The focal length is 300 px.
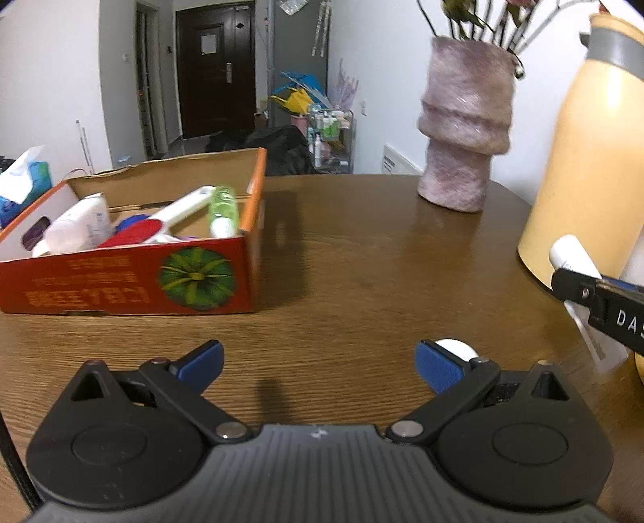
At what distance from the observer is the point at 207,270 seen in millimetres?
200

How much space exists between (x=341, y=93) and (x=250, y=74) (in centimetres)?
259.9

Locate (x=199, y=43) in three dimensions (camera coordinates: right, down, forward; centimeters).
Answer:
(-178.3, -329.2, 323.3)

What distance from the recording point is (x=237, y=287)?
21.3 centimetres

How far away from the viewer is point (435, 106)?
33.5 centimetres

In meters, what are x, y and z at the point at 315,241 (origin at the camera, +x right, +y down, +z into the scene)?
(-0.005, -0.029, 0.323)

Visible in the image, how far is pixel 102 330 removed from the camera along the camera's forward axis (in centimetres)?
20.6

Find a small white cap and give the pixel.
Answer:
(457, 349)

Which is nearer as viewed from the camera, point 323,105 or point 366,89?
point 366,89

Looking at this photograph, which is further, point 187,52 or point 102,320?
point 187,52

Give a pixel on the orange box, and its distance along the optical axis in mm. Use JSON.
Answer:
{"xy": [129, 278], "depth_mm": 194}

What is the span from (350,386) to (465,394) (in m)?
0.121

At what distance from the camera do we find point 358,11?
1.365 meters

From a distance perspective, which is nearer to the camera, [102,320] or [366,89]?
[102,320]

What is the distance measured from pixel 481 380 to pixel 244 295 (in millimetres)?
177

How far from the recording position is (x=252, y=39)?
3379mm

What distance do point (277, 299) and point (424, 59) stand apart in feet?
3.498

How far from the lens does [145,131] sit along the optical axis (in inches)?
112.20

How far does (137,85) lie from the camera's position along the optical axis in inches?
95.00
